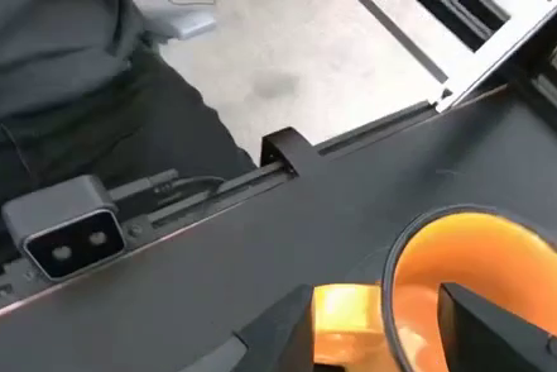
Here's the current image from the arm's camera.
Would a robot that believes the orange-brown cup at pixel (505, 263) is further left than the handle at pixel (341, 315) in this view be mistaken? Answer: Yes.
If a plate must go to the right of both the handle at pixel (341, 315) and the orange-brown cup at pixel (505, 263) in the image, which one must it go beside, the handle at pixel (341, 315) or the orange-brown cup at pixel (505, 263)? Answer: The orange-brown cup.
